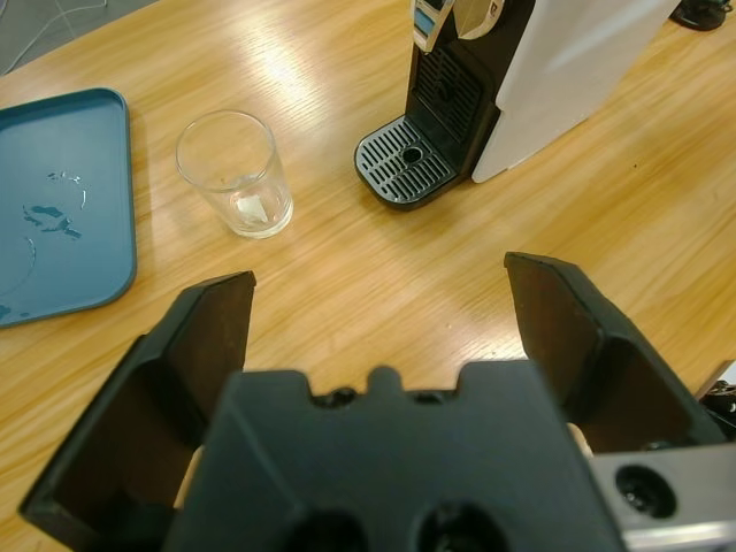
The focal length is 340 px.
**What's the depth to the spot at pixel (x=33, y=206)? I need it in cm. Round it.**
32 cm

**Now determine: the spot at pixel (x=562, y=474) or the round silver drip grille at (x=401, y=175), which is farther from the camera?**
the round silver drip grille at (x=401, y=175)

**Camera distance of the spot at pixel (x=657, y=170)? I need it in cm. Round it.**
36 cm

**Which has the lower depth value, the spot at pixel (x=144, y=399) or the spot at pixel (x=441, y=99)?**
the spot at pixel (x=144, y=399)

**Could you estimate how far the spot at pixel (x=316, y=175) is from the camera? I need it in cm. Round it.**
34 cm

